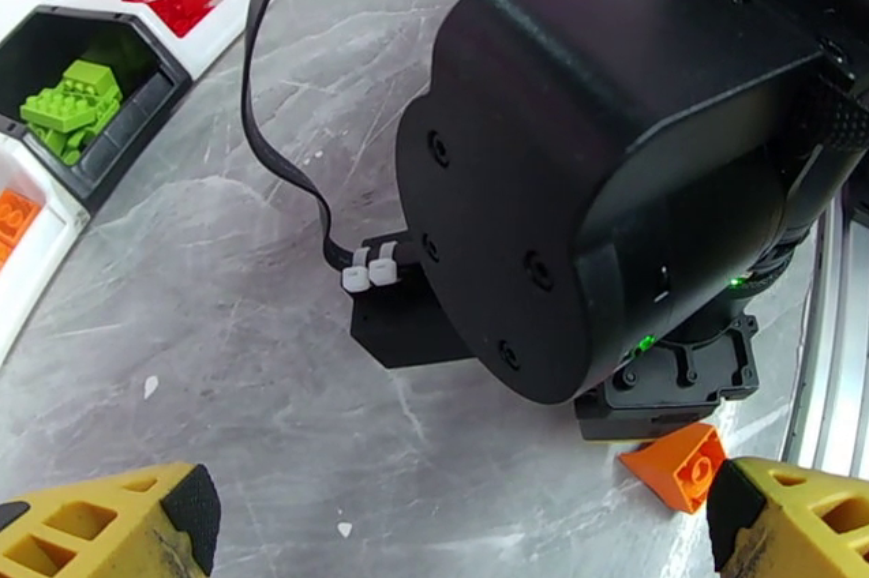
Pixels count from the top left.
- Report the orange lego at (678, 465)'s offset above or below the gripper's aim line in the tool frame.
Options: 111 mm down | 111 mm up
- 111 mm down
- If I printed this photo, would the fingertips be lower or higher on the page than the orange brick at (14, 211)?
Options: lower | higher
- lower
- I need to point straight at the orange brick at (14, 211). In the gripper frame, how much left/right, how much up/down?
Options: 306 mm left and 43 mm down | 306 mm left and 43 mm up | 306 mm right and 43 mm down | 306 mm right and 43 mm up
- 306 mm left and 43 mm down
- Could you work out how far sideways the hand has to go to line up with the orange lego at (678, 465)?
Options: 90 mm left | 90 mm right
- 90 mm right
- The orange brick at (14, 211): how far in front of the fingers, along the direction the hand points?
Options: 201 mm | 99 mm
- 201 mm
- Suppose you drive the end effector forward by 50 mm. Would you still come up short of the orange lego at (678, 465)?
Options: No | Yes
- Yes
